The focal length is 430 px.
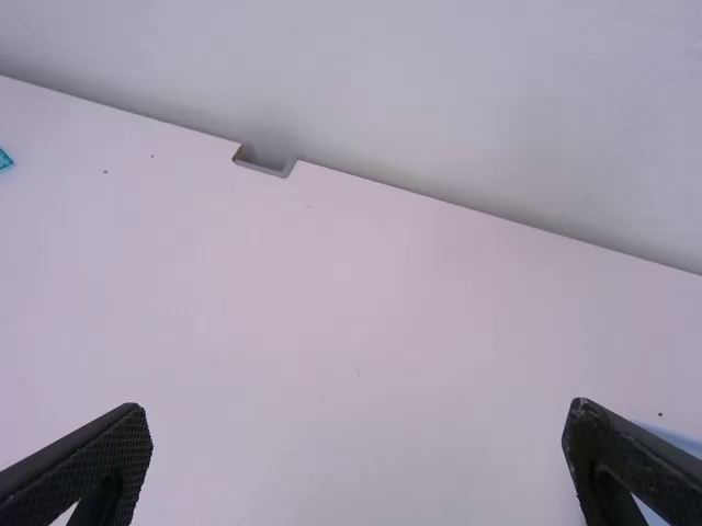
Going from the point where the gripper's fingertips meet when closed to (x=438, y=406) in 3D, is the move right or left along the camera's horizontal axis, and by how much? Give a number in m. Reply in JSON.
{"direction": "right", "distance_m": 0.066}

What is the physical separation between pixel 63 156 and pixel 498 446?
496 mm

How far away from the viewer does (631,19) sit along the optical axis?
0.30 m

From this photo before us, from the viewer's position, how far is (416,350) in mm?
360

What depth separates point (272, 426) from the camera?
0.32 meters

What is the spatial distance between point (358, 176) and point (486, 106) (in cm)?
14.7

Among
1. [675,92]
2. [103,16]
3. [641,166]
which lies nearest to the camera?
[675,92]

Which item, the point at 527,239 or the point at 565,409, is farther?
the point at 527,239

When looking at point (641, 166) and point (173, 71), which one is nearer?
point (641, 166)

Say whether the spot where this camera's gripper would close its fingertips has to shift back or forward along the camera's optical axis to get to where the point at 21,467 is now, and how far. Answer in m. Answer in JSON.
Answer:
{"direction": "back", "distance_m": 0.029}

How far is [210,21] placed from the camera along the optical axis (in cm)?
39.5

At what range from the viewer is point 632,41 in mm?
308

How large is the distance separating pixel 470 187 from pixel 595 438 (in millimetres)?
402

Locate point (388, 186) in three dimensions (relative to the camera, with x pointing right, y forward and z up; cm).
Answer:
(3.9, 45.9, 8.7)

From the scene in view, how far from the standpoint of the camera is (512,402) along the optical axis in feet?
1.12

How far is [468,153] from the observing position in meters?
0.43

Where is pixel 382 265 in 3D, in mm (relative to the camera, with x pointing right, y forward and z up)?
(28, 403, 2)

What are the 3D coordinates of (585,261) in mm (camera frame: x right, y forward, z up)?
(233, 427, 7)

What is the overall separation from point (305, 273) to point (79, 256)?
201 mm

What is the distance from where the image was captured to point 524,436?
12.95 inches

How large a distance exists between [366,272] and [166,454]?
216 millimetres

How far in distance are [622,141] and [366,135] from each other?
23.4 cm

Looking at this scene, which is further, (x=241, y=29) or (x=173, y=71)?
(x=173, y=71)

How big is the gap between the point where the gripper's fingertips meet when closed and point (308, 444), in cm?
23.9

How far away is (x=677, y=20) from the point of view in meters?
0.29

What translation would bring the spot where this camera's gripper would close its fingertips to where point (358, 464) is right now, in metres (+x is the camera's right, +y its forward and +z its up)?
(0.003, 0.213, -0.106)

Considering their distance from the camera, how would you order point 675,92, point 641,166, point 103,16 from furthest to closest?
point 103,16 → point 641,166 → point 675,92
